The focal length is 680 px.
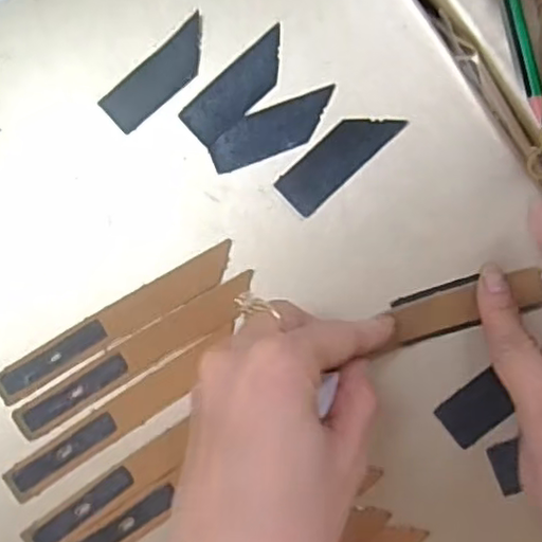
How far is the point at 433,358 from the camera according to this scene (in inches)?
12.62

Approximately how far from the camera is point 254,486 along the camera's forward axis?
23.0cm

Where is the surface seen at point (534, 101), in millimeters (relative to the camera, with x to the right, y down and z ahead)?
(123, -80, 314)

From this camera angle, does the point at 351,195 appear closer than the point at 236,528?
No

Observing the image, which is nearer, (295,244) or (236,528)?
(236,528)

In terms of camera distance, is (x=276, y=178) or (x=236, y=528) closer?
(x=236, y=528)

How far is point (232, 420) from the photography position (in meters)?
0.237

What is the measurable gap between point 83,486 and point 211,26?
226 mm

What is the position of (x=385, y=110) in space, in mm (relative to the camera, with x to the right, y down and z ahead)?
(55, -77, 323)

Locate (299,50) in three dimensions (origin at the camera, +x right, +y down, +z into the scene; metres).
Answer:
(0.014, -0.108, 0.326)

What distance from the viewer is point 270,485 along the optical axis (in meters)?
0.230

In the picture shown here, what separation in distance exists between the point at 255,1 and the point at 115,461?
0.752 feet

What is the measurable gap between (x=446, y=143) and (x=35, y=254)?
0.203m

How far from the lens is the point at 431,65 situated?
324 mm

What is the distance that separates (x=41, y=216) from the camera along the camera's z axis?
1.075 feet

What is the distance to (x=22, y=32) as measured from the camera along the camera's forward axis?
0.331m

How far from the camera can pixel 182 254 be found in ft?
1.072

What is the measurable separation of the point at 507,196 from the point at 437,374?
8.9 cm

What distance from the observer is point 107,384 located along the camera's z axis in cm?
32.8

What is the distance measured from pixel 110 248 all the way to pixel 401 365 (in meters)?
0.147

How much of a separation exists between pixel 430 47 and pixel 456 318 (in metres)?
0.130
